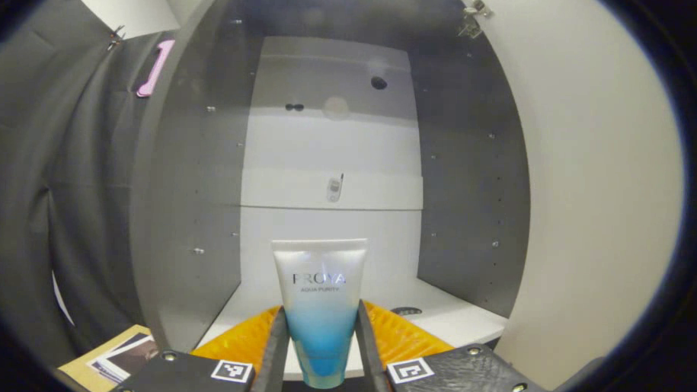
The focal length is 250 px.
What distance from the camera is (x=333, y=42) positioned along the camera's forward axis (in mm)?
497

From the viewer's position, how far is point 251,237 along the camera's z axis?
442 millimetres

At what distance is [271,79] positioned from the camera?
18.26 inches

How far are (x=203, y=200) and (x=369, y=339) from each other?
25.0cm

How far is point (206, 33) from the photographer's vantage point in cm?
18.2

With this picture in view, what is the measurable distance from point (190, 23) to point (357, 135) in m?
0.398

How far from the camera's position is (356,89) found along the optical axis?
1.661ft

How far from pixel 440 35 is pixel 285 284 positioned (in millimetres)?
535

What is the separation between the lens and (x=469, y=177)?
13.86 inches

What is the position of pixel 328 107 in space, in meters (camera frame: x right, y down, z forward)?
(-0.039, -0.215, 0.490)

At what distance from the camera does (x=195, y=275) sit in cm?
22.1

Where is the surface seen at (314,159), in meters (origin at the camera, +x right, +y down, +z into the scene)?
(-0.068, -0.083, 0.478)

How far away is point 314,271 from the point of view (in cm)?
11.8

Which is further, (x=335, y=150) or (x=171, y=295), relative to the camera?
(x=335, y=150)

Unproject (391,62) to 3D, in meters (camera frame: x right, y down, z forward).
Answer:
(0.119, -0.382, 0.530)

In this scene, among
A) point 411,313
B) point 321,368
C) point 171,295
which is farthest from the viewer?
point 411,313

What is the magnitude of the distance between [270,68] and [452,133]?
1.382ft

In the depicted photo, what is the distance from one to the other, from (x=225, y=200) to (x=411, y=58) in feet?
1.858

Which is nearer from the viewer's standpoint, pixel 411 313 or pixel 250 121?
pixel 411 313

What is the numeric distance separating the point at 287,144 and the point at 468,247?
0.398 m

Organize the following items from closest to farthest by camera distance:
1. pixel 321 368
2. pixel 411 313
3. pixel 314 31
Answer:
1. pixel 321 368
2. pixel 411 313
3. pixel 314 31

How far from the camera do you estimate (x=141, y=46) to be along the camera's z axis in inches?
21.10
